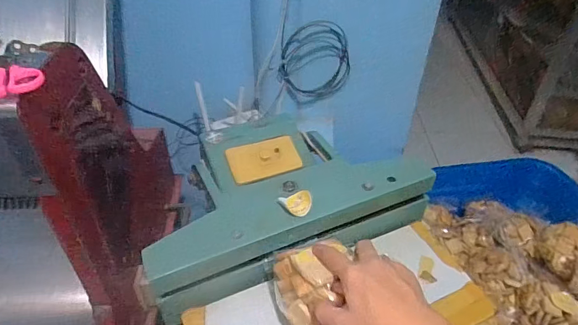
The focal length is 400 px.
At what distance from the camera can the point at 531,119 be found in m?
1.958

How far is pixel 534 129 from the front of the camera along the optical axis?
1.948 metres

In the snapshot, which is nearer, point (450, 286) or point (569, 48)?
point (450, 286)

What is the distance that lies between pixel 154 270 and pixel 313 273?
20.0 cm

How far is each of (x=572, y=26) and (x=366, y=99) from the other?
1.204m

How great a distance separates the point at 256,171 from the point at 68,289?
17.17 inches

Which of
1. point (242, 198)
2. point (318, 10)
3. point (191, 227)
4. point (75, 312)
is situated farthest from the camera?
point (318, 10)

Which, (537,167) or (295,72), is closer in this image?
(295,72)

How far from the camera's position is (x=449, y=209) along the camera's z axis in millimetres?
1221

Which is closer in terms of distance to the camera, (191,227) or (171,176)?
(191,227)

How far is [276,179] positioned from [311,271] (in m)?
0.235

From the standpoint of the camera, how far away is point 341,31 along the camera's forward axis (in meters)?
1.024

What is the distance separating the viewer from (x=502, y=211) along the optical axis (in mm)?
1178

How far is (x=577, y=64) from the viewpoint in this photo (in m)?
1.694

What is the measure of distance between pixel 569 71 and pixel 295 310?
1832 mm

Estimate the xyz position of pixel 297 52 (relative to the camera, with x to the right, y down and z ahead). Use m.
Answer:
(0.022, -0.282, 1.035)

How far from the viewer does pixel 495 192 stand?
1258 millimetres

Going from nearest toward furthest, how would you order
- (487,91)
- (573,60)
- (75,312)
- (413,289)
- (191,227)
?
1. (413,289)
2. (191,227)
3. (75,312)
4. (573,60)
5. (487,91)

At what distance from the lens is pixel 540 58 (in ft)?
6.288

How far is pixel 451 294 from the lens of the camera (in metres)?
0.571

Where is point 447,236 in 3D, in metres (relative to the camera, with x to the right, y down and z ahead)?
(0.422, 0.196, 1.068)

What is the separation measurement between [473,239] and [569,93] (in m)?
1.118

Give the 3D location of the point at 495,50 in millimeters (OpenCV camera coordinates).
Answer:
(1229, -664, 2390)
